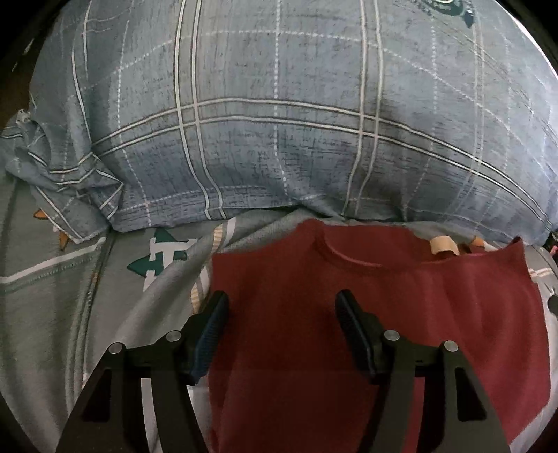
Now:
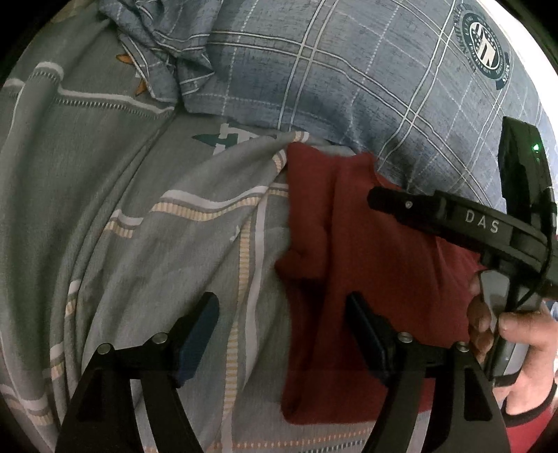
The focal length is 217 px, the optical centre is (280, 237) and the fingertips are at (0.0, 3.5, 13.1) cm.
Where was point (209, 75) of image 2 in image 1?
[119, 188]
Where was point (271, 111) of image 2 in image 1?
[194, 200]
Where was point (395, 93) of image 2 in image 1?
[332, 104]
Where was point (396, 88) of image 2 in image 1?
[331, 95]
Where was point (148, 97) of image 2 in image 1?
[73, 244]
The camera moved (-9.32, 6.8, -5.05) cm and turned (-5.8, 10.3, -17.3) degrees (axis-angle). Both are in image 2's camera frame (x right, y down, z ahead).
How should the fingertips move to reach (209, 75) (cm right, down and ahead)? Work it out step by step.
Same point in image 1: (119, 188)
Lens distortion: too large to triangulate
Depth by eye ≈ 19.3 cm
Right of the camera ≈ -8.4 cm
Down from the camera ≈ -19.2 cm
Offset = (right, down, depth) - fingertips = (-8.4, -19.2, 19.3) - (0.0, 3.5, 13.1) = (-8.4, -22.7, 6.2) cm
Between the fingers? no
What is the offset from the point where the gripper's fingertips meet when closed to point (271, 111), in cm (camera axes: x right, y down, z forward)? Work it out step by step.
Same point in image 1: (194, 200)
Lens distortion: significant, but it mostly cancels in the depth
With the camera's turn undone = (194, 200) rotated by (5.8, -10.3, 17.3) degrees = (163, 139)
Shift in x = 163 - 271 = -108 px
Pixels from centre = 163 - 280 = -117 px
Depth = (focal length * move right - pixels from centre * move ahead) / shift = (217 * (-9.32) - (-117) * (-5.05)) / (-108) = (-2022.44 - 590.85) / (-108) = -2613.29 / (-108) = 24.2 cm
Right of the camera ≈ -1.2 cm
Down from the camera ≈ -16.0 cm
Offset = (right, down, depth) - fingertips = (-1.2, -16.0, 24.2) - (0.0, 3.5, 13.1) = (-1.2, -19.5, 11.1) cm
Between the fingers? no
